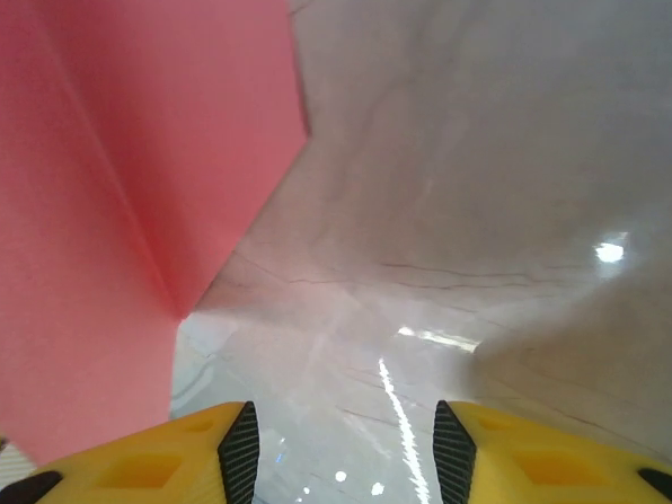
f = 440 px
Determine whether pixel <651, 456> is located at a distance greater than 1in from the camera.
Yes.
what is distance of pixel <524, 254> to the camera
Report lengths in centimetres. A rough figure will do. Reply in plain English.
The range from the camera to pixel <524, 254> is 7cm.
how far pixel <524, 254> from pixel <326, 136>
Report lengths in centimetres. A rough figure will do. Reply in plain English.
The straight-line distance between pixel <524, 254> and pixel <326, 136> is 4cm.
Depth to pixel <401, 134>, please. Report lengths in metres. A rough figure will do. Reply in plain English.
The distance between the lens and pixel <401, 134> is 0.07m.
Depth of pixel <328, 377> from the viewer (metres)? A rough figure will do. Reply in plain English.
The distance from the camera to pixel <328, 377> is 0.13m.
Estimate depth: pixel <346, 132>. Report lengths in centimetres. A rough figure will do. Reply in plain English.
Pixel <346, 132> is at a depth of 8cm.
